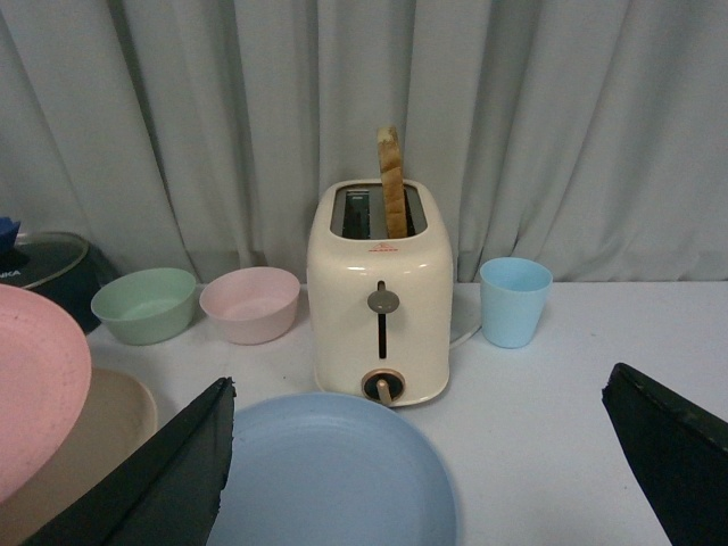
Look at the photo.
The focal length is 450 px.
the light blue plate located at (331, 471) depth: 37.1 centimeters.
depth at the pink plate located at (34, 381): 33.1 centimeters.
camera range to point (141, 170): 53.0 centimeters.
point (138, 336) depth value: 51.4 centimeters.
